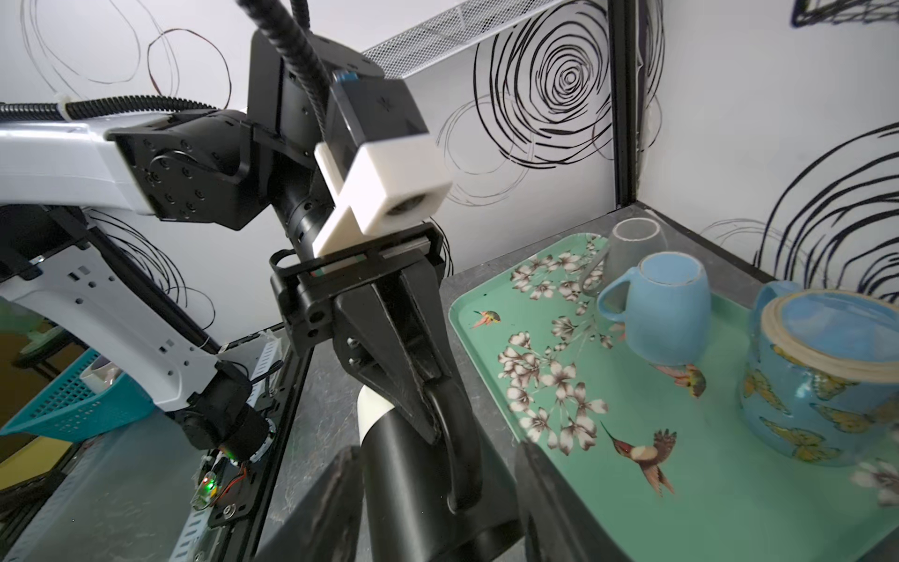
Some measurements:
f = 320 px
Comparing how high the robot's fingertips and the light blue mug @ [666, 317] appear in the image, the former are lower.
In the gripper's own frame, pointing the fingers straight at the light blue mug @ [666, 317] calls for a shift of 24.7 centimeters right and 9.8 centimeters down.
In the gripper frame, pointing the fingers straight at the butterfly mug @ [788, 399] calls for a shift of 27.7 centimeters right and 10.3 centimeters down.
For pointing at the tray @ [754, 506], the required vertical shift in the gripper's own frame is down.
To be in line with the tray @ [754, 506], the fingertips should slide 26.2 centimeters right.
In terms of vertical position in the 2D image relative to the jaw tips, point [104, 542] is further down.
